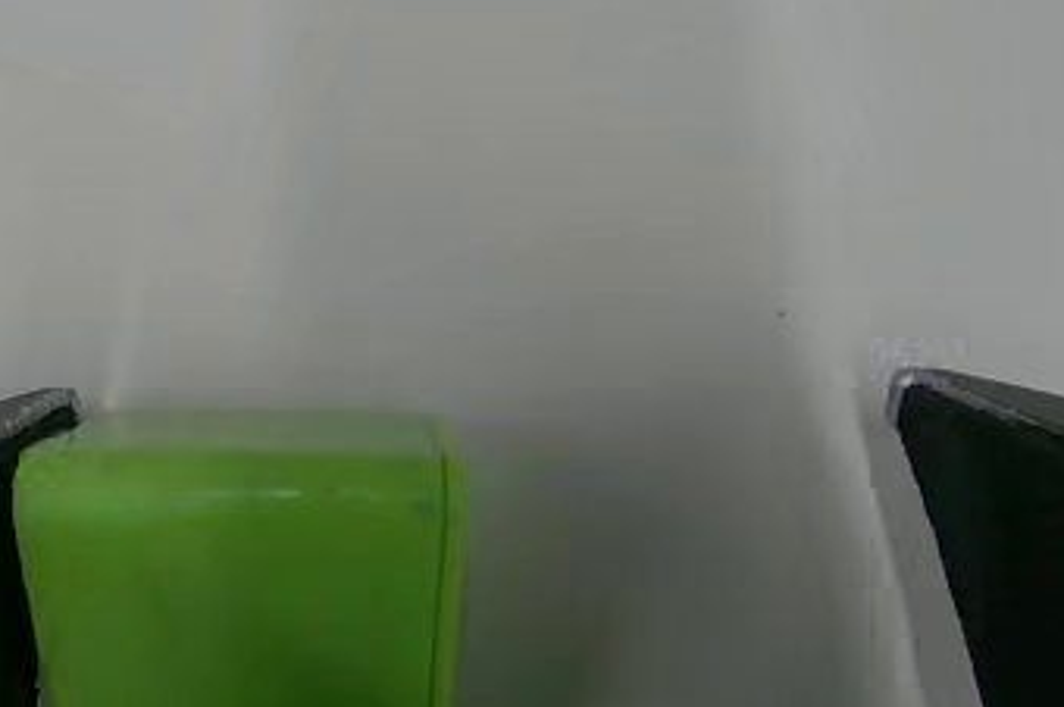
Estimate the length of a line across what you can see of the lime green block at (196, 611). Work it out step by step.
Real size: about 2.8 cm
Edge pixels: (32, 611), (458, 611)
Apparent size = 458 - 32 = 426 px
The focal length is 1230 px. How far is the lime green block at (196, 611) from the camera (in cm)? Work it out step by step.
Depth = focal length * real size / apparent size = 1230 * 2.8 / 426 = 8.1 cm
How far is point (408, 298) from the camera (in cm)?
12.2
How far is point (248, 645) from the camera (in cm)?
8.0
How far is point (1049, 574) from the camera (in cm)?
7.8
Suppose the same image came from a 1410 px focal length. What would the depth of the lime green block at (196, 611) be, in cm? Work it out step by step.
Depth = focal length * real size / apparent size = 1410 * 2.8 / 426 = 9.3 cm
